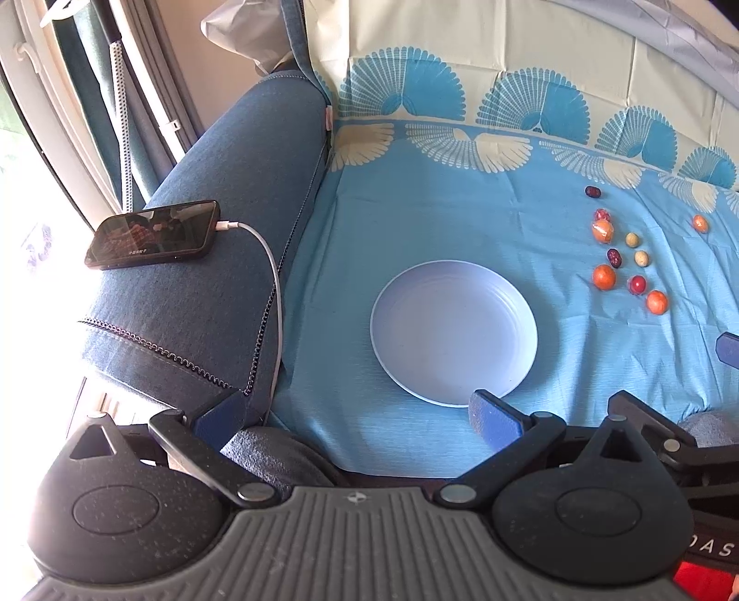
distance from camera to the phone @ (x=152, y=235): 30.4 cm
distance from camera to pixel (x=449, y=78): 56.0 cm
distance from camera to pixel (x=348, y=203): 54.2 cm
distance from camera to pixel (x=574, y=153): 58.9 cm
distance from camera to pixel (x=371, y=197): 55.1 cm
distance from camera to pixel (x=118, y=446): 6.6 cm
